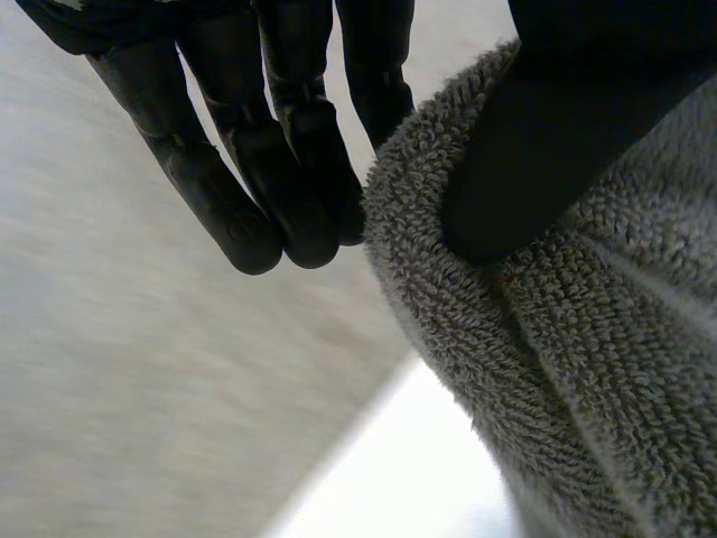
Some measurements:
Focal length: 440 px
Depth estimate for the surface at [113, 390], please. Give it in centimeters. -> 44.9 centimeters.
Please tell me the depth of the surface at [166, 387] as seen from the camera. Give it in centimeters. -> 47.0 centimeters.
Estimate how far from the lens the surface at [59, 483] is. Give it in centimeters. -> 42.1 centimeters.
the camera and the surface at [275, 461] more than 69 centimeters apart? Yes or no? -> No.
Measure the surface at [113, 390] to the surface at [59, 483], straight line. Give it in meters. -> 0.095 meters.
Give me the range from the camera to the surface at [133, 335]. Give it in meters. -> 0.464 meters.
